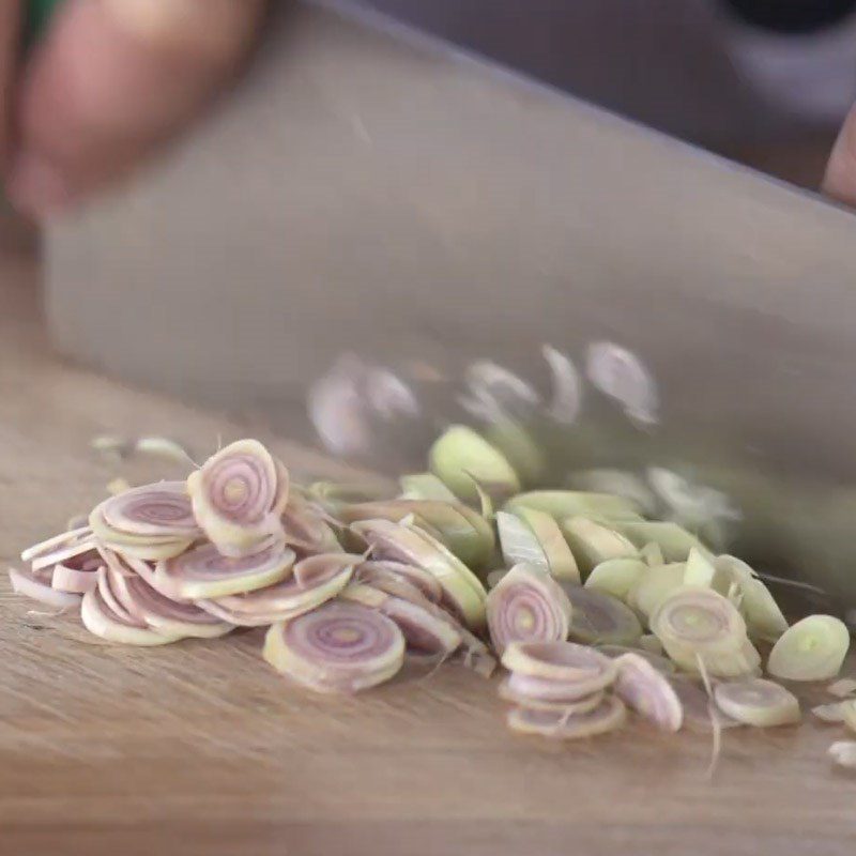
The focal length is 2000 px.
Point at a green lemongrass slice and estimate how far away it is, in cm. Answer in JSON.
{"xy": [437, 522], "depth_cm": 22.6}
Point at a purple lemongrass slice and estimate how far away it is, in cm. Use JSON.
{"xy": [287, 592], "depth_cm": 21.1}
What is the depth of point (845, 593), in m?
0.23
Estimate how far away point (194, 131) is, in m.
0.25
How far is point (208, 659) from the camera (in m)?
0.21
